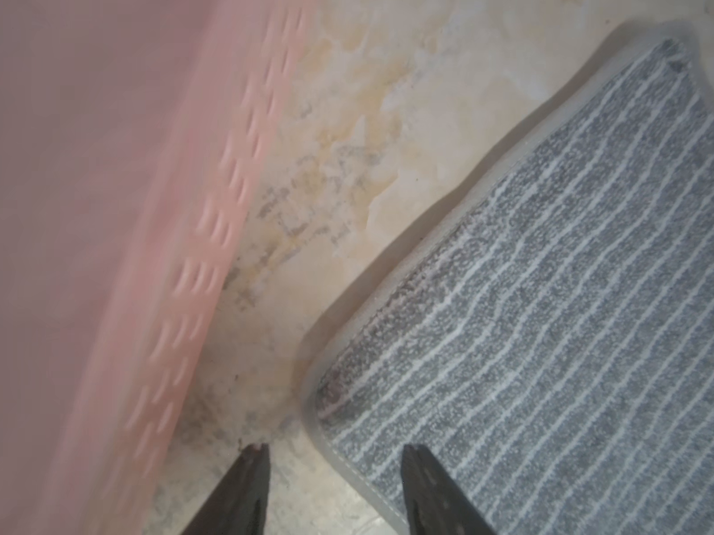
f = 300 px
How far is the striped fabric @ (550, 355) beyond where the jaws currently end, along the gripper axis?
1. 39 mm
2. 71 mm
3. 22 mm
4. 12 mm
1. 39 mm
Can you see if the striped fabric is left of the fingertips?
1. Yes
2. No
2. No
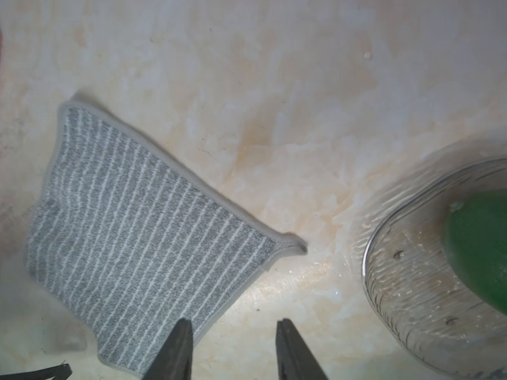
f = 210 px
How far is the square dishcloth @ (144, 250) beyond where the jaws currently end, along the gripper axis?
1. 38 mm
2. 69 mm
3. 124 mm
3. 124 mm
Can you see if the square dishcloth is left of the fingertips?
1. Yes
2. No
1. Yes
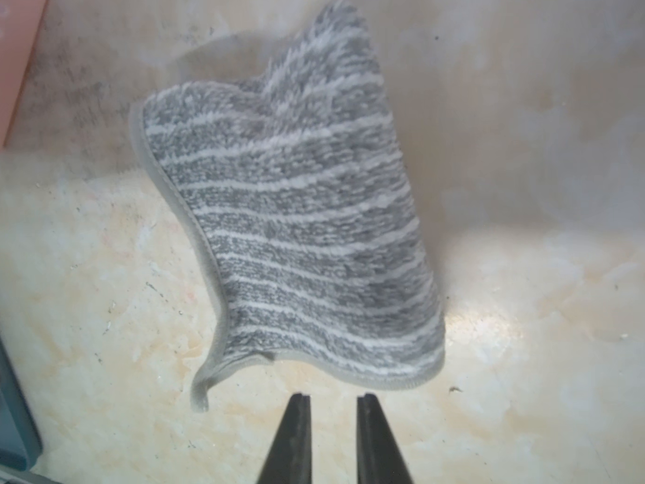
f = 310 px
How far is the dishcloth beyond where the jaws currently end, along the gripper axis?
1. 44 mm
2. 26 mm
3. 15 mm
1. 44 mm
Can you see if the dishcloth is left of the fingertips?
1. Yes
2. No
1. Yes
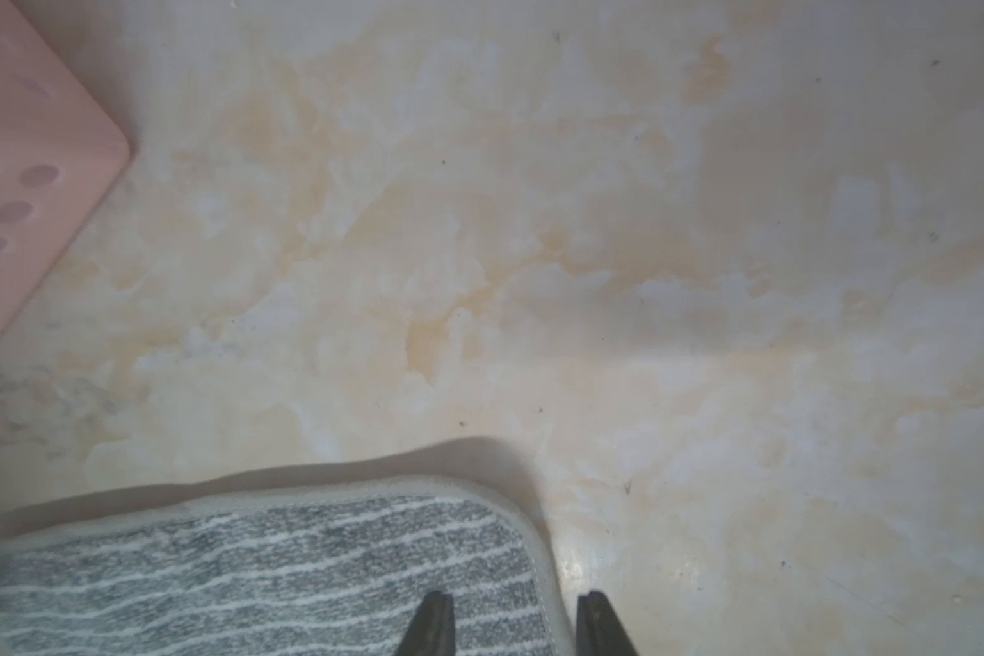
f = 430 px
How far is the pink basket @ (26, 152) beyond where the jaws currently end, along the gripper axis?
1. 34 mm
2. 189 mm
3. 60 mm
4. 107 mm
3. 60 mm
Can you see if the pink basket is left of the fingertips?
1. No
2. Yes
2. Yes
